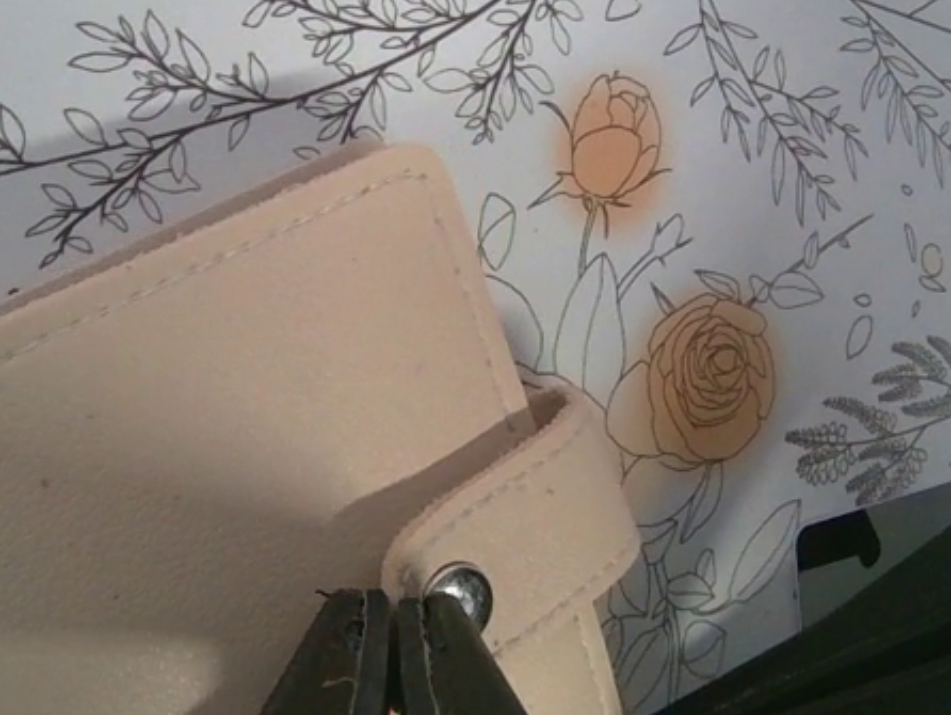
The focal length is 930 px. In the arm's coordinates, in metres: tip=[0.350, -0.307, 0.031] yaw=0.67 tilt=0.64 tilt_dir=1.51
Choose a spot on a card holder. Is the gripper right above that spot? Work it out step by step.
Card holder: at (156, 440)
Going straight down, the gripper lands at: (317, 586)
Gap right in the picture ≈ -0.022 m
Gap up in the picture ≈ 0.022 m
Picture right, in the arm's axes = (cos(yaw), sin(yaw)) = (cos(0.67), sin(0.67)) = (0.784, 0.621)
Picture up, in the arm's axes = (-sin(yaw), cos(yaw)) = (-0.621, 0.784)
Move = gap right * picture right + gap up * picture up = -0.022 * (0.784, 0.621) + 0.022 * (-0.621, 0.784) = (-0.031, 0.004) m
New position = tip + move = (0.350, -0.307) + (-0.031, 0.004) = (0.319, -0.303) m
Distance to move = sqrt((-0.031)^2 + 0.004^2) = 0.031 m
Lined up (within 0.02 m)? 0.031 >= 0.02, so no
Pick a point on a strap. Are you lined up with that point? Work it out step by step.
Strap: at (540, 504)
Going straight down, the gripper lands at: (317, 586)
Gap right in the picture ≈ 0.020 m
Gap up in the picture ≈ 0.012 m
Picture right, in the arm's axes = (cos(yaw), sin(yaw)) = (cos(0.67), sin(0.67)) = (0.784, 0.621)
Picture up, in the arm's axes = (-sin(yaw), cos(yaw)) = (-0.621, 0.784)
Move = gap right * picture right + gap up * picture up = 0.020 * (0.784, 0.621) + 0.012 * (-0.621, 0.784) = (0.008, 0.022) m
New position = tip + move = (0.350, -0.307) + (0.008, 0.022) = (0.358, -0.285) m
Distance to move = sqrt(0.008^2 + 0.022^2) = 0.023 m
Lined up (within 0.02 m)? 0.023 >= 0.02, so no
